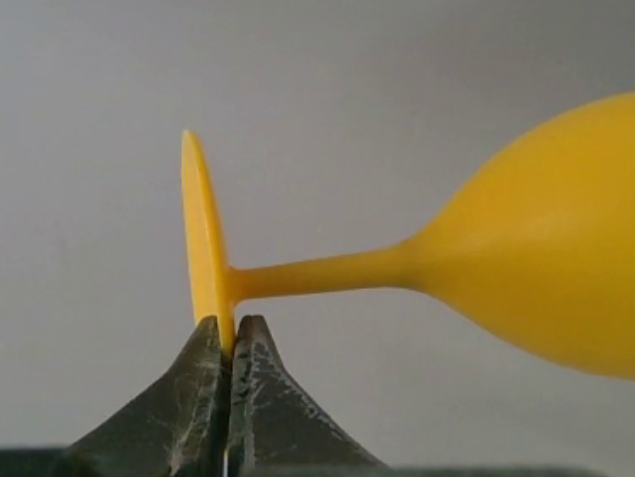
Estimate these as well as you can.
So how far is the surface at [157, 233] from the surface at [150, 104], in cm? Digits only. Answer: 5.8
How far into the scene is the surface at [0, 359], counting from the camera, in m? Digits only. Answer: 0.247
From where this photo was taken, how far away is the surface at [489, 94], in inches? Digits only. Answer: 15.3
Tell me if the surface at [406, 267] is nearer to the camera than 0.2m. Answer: Yes.
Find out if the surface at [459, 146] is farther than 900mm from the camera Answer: No.
